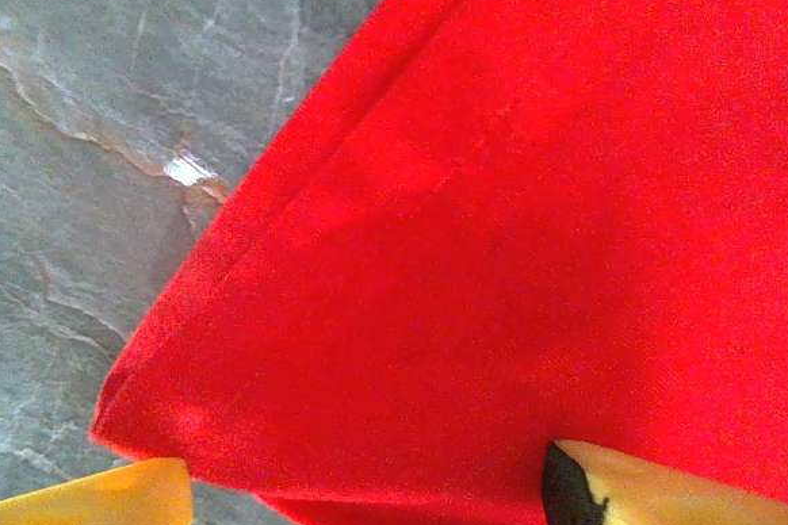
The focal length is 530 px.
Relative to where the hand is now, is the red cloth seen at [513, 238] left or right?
right

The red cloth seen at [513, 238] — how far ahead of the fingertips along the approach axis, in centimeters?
0.6

